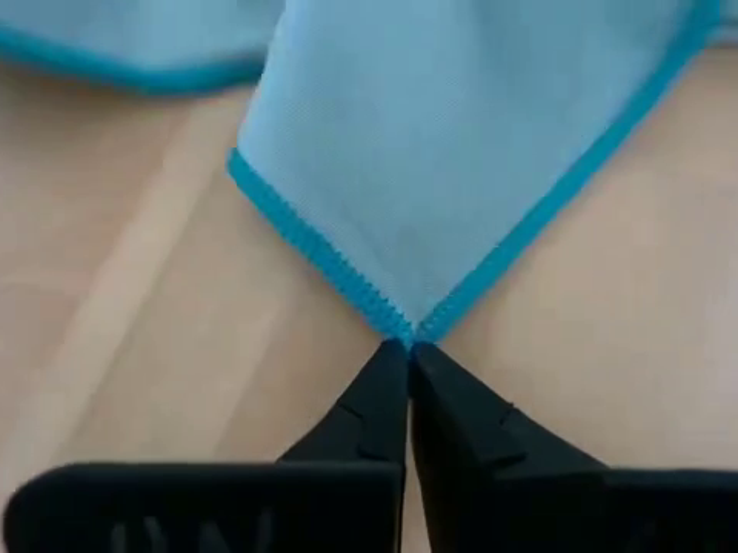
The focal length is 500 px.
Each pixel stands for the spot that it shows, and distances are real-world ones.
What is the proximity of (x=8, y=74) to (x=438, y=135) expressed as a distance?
12.5cm

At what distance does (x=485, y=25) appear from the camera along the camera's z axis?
0.441 ft

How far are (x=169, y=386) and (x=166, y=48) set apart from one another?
3.63 inches

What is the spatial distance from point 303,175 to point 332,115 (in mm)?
17

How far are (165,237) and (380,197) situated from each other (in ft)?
0.188

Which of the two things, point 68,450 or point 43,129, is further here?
point 43,129

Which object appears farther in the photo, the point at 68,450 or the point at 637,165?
the point at 637,165

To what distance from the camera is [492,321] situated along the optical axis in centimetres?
12.5

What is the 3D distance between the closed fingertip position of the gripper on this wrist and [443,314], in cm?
1.8

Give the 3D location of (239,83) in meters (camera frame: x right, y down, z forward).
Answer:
(-0.037, -0.055, 0.141)

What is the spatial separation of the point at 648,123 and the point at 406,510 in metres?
0.122

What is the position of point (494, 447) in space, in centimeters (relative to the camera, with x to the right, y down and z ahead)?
(1.6, 2.1, 6.2)

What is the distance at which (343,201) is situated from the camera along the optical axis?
0.414 feet

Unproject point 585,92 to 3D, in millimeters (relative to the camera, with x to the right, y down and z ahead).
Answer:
(59, -50, 137)

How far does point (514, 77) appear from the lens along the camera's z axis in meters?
0.135

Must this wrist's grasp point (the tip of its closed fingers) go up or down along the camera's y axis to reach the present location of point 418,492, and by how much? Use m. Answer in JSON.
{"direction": "down", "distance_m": 0.030}

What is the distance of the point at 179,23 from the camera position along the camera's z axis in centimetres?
14.0

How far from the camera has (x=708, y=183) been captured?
136 millimetres

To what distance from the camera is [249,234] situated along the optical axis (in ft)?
0.428

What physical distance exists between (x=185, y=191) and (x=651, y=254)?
0.409 feet

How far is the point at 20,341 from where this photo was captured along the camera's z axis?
0.123 meters

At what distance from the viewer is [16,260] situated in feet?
0.420

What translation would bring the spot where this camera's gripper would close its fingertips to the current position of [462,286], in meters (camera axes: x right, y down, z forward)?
(0.014, -0.018, 0.015)

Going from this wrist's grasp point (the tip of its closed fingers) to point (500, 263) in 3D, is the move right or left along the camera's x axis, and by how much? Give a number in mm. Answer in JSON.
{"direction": "right", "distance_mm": 24}
